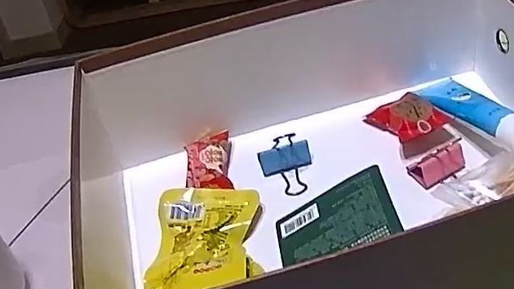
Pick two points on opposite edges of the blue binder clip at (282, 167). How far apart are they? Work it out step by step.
True size: about 4.0 cm
Edge pixels: (263, 172), (311, 160)
Size in the image = sqrt((311 - 263)^2 + (172 - 160)^2) = 49 px
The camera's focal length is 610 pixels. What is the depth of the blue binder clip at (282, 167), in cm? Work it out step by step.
Distance = focal length * true size / size in the image = 610 * 4.0 / 49 = 49.8 cm
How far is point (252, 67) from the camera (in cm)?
48.3
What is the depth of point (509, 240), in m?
0.32
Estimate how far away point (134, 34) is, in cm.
218.8
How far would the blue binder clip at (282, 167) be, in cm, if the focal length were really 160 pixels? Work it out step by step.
Distance = focal length * true size / size in the image = 160 * 4.0 / 49 = 13.1 cm
